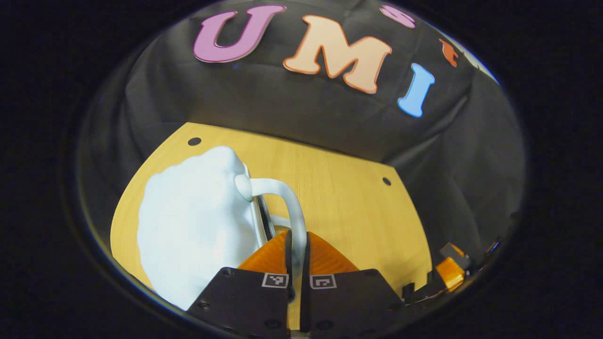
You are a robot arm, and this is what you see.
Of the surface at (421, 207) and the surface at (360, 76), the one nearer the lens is the surface at (360, 76).
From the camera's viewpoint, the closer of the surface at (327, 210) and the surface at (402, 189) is the surface at (327, 210).
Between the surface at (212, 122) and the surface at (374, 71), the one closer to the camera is the surface at (374, 71).
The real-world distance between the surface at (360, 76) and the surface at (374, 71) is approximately 64 millimeters.
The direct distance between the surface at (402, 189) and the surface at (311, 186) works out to 487 millimeters.
